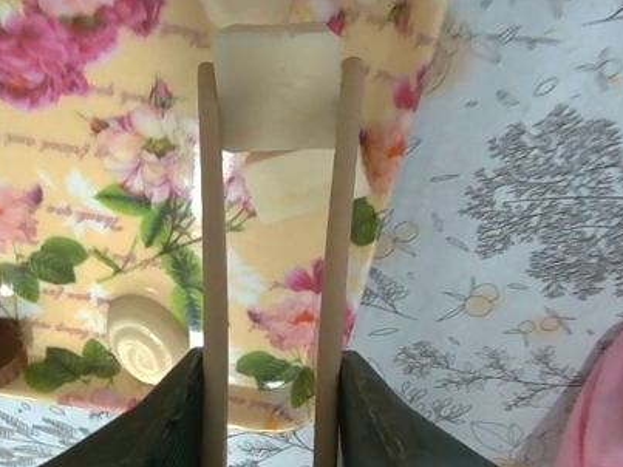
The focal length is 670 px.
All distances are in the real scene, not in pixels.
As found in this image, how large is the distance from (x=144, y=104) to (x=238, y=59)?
6.7cm

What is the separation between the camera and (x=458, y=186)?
0.761 feet

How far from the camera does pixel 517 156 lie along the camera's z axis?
22.7 centimetres

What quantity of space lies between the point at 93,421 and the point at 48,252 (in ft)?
0.281

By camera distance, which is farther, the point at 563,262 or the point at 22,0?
the point at 563,262

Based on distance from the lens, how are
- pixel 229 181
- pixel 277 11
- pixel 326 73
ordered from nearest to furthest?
1. pixel 326 73
2. pixel 277 11
3. pixel 229 181

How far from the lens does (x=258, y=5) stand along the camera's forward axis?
18.4cm

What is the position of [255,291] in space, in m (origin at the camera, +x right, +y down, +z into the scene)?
(-0.021, 0.021, 0.244)

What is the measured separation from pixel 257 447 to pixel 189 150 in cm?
14.0

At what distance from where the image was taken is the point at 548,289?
253 mm

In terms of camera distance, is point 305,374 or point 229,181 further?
point 305,374

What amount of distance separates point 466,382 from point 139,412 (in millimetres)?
197

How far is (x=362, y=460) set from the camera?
0.271 ft

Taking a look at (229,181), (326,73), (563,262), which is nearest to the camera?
(326,73)

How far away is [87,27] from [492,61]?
0.403 ft

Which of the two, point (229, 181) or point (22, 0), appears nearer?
point (22, 0)

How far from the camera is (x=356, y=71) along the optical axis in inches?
6.04

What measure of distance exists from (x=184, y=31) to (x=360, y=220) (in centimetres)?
8.0

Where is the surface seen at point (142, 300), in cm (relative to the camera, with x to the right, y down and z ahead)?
(-6.2, 2.5, 24.2)

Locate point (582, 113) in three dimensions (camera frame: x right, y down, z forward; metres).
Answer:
(0.086, -0.038, 0.221)

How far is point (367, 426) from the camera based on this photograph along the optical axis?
96 millimetres

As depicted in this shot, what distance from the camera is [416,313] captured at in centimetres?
25.6

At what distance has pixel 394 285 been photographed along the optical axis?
0.819 feet
